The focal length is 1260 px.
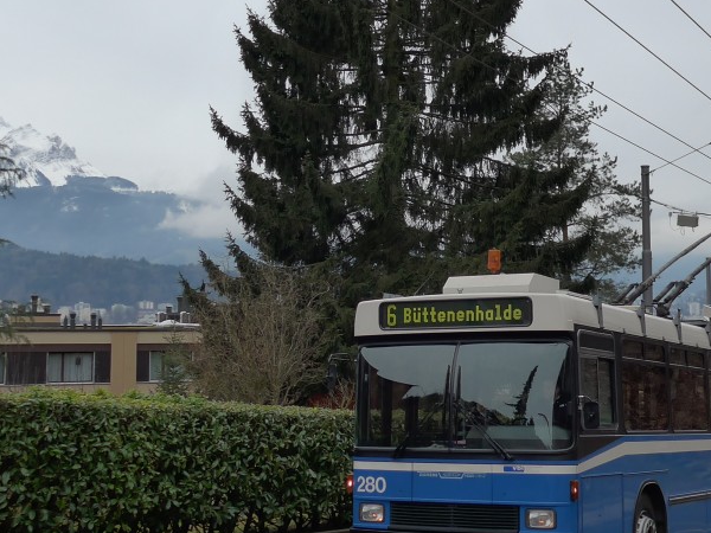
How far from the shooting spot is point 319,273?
102 feet

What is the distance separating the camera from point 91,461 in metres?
13.1

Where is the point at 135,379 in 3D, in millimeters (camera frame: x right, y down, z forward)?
(-11021, 5639, 64957)

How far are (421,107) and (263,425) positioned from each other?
18165 mm

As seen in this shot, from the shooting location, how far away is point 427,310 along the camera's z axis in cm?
1234

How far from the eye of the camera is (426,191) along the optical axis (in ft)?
108

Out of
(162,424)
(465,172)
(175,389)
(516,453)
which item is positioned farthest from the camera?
(465,172)

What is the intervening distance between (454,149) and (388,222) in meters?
2.52

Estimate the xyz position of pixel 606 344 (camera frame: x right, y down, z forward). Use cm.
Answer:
(249, 77, 1245)

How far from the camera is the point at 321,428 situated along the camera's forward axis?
16853 millimetres

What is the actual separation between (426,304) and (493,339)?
0.82m

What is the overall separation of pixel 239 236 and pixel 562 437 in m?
22.6

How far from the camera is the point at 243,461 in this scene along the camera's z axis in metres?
15.4

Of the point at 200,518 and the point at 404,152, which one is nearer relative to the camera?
the point at 200,518

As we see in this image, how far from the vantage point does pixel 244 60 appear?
110ft

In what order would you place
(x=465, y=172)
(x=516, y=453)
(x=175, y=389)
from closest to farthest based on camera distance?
(x=516, y=453) → (x=175, y=389) → (x=465, y=172)

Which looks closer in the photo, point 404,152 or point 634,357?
point 634,357

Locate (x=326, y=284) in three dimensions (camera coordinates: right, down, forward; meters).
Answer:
(-0.68, 0.42, 30.20)

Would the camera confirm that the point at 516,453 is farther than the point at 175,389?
No

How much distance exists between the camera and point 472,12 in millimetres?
28988

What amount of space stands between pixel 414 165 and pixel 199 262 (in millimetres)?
6061

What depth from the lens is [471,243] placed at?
1243 inches

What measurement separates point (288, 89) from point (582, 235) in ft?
28.4
